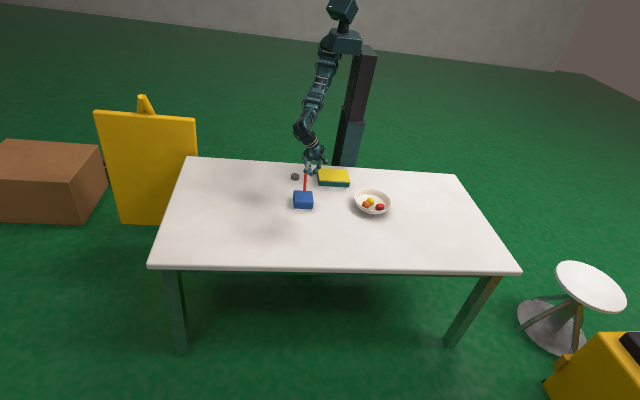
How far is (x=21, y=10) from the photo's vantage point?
20.863 ft

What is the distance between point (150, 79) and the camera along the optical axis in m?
4.76

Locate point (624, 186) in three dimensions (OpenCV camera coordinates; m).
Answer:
(3.627, -0.161, 4.254)

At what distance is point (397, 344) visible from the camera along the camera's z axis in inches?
84.78

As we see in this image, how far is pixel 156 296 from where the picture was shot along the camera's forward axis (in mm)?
2178

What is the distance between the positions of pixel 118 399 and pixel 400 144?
3608mm

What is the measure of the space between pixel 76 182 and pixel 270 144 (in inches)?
73.80

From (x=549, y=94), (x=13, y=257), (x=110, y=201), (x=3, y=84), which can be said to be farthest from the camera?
(x=549, y=94)

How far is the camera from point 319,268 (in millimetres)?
1543

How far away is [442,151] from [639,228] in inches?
81.04

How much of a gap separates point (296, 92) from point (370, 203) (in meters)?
3.63

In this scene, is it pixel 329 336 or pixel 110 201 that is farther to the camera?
pixel 110 201

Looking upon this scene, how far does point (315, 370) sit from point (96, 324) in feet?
4.07

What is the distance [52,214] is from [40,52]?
3.87 meters

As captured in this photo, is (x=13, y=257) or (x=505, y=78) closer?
(x=13, y=257)

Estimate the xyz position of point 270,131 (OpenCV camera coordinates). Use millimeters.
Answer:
(-566, -783, 4080)

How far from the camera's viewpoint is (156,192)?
223.0 centimetres

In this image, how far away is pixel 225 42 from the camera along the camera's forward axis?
6.59m

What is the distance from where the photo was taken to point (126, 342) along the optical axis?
1929 millimetres

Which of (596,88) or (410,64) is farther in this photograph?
(596,88)

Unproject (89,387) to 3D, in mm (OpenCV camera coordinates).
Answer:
(-1117, 909, 1730)

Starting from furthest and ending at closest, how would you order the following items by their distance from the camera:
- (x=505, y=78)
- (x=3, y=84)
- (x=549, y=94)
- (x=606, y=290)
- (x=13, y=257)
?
(x=505, y=78) → (x=549, y=94) → (x=3, y=84) → (x=13, y=257) → (x=606, y=290)

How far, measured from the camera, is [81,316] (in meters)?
2.01
